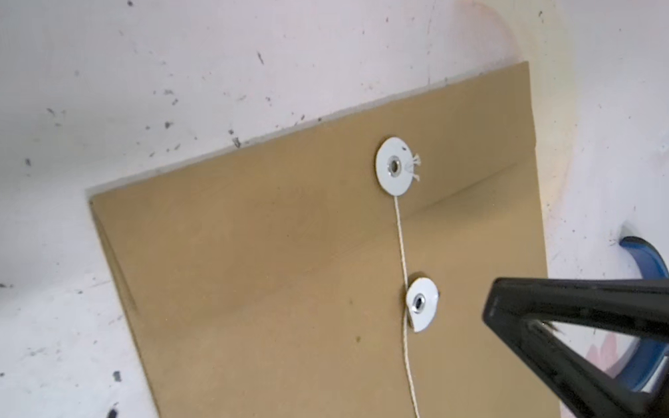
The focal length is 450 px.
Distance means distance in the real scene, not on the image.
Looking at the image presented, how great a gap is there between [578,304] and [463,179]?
90 millimetres

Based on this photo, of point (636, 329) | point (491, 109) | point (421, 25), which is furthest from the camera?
point (491, 109)

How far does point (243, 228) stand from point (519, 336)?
0.107m

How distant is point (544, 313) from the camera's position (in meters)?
0.163

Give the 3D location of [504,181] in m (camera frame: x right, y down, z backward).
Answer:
(0.094, -0.015, -0.258)

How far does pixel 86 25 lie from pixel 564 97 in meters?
0.282

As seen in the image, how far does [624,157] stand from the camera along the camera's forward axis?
36.9 cm

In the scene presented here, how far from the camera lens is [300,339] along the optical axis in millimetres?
174

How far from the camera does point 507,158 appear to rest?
0.257 m

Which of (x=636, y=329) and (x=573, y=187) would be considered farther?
(x=573, y=187)

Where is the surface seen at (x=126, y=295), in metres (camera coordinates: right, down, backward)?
(-0.063, 0.024, -0.131)

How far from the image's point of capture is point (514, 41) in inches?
10.15

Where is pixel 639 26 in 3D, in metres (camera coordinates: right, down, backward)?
(0.241, -0.137, -0.370)

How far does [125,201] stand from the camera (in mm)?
129

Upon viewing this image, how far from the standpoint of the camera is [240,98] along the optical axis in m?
0.153

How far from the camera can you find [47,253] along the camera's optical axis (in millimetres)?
119

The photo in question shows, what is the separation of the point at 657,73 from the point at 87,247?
459 millimetres

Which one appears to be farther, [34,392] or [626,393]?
[626,393]

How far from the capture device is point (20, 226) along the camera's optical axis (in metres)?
0.115

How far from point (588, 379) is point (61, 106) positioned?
7.49 inches

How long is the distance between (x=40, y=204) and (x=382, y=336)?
14.3 cm

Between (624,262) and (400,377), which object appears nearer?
(400,377)

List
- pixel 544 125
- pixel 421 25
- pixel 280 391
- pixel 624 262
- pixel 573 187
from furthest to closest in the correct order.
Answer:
pixel 624 262
pixel 573 187
pixel 544 125
pixel 421 25
pixel 280 391
